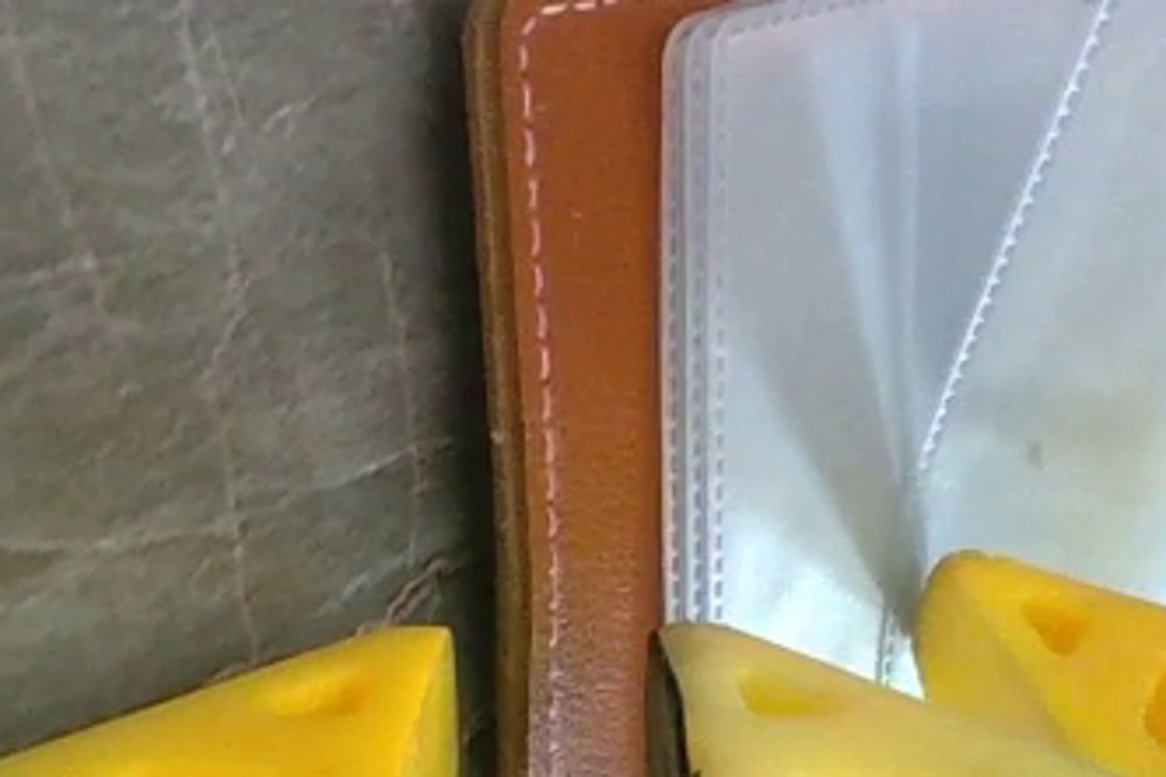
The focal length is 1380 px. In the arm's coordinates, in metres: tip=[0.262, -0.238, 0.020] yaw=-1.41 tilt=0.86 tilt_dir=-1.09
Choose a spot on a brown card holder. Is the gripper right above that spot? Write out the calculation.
Brown card holder: pixel (565, 33)
Where the gripper would land: (496, 680)
Offset right in the image ≈ 0.007 m
Offset up in the image ≈ 0.044 m
Image right, in the arm's axes = (cos(yaw), sin(yaw)) = (cos(-1.41), sin(-1.41)) = (0.160, -0.987)
Image up, in the arm's axes = (-sin(yaw), cos(yaw)) = (0.987, 0.160)
Move = offset right × image right + offset up × image up = 0.007 × (0.160, -0.987) + 0.044 × (0.987, 0.160) = (0.045, 0.000) m
Target = tip + move = (0.262, -0.238) + (0.045, 0.000) = (0.307, -0.238) m
Length of the move = √(0.045² + 0.000²) = 0.045 m
Lined up (within 0.02 m)? 0.045 ≥ 0.02, so no
